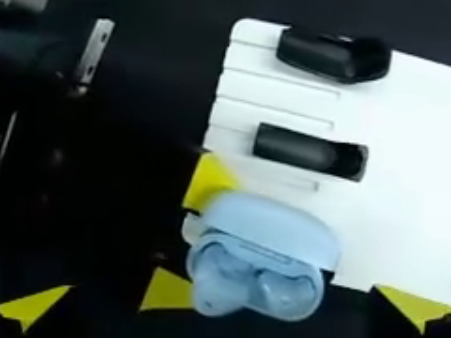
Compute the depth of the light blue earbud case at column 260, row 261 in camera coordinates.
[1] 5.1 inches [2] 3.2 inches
1
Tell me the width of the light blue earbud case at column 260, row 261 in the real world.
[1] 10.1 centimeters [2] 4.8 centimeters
2
